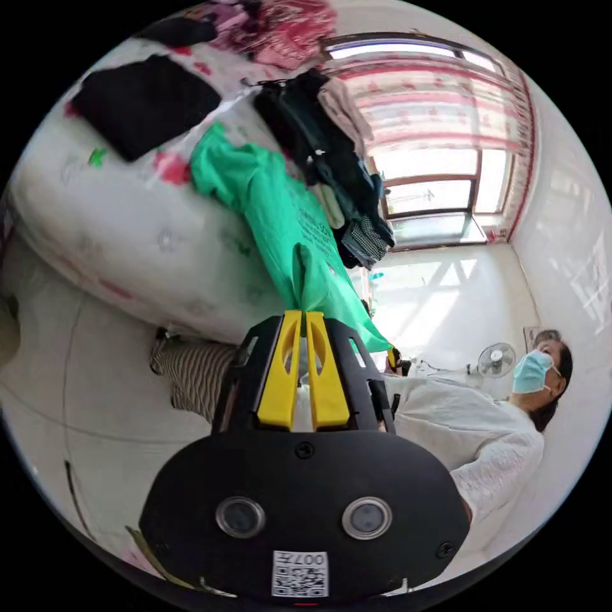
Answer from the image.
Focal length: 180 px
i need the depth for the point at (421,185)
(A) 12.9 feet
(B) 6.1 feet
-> B
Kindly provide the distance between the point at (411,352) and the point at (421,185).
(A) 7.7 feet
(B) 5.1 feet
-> A
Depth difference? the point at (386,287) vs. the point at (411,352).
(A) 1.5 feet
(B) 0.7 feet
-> A
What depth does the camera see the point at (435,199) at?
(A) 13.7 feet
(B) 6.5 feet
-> B
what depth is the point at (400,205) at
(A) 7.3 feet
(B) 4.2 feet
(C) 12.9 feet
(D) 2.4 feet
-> A
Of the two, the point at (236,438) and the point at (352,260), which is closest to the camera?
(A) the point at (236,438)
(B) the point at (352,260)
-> A
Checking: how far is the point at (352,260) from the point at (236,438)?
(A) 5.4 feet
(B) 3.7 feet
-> B
